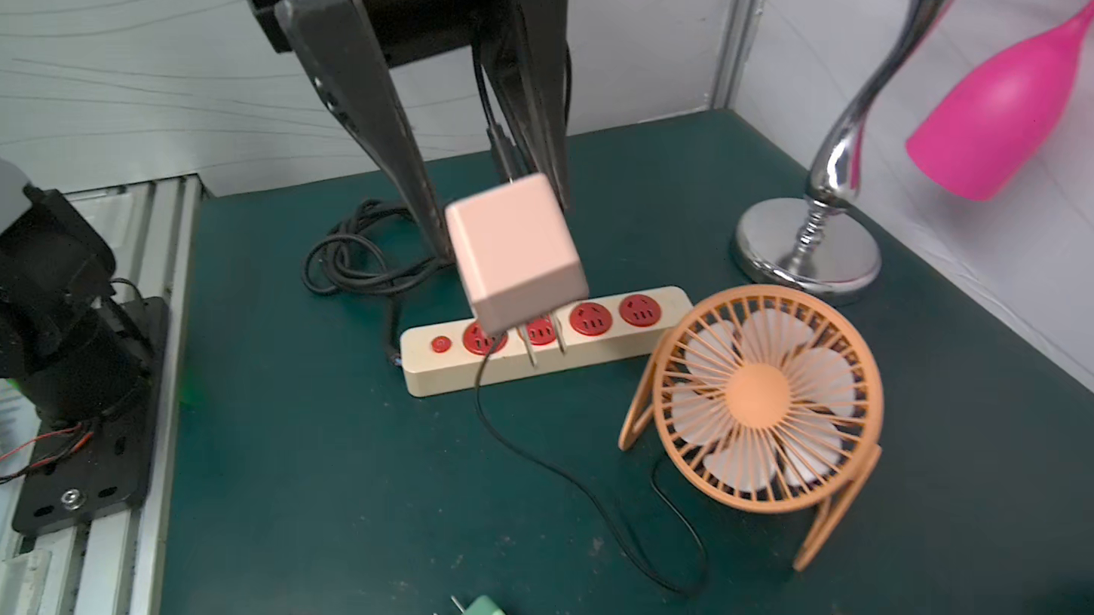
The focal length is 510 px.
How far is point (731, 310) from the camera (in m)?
0.336
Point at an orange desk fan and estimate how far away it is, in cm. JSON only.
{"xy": [758, 392], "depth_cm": 32.6}
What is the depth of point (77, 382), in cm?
34.5
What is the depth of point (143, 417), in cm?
37.6
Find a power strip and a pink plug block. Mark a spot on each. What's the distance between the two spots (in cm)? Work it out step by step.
Power strip: pixel (608, 328), depth ≈ 43.5 cm
Pink plug block: pixel (517, 256), depth ≈ 15.5 cm
Gap across the image ≈ 5.9 cm
Depth gap = 43.5 - 15.5 = 28.0 cm
Total distance = √(gap across the image² + depth gap²) = √(5.9² + 28.0²) = 28.6 cm
